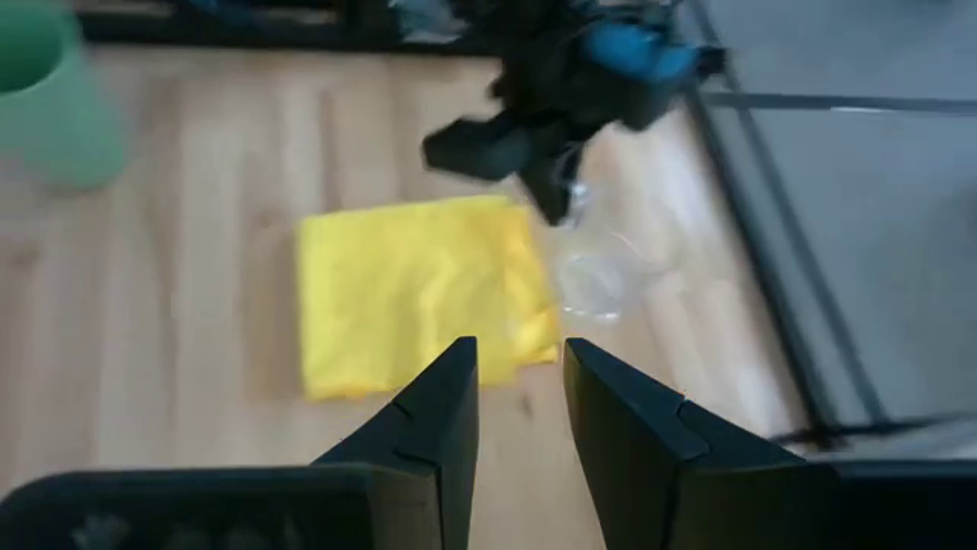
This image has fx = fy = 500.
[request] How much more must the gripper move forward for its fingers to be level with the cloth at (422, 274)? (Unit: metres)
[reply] 0.298 m
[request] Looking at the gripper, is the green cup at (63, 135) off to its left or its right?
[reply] left
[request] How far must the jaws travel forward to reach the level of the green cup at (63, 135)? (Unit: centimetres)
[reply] 24.6 cm
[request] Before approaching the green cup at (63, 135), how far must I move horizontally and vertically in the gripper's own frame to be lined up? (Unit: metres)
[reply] left 0.296 m, up 0.026 m
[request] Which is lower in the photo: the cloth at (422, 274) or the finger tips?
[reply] the finger tips
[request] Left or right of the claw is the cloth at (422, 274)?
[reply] left
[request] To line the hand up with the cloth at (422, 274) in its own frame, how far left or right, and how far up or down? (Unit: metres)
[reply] left 0.065 m, down 0.093 m
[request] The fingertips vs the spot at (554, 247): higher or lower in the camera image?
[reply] lower
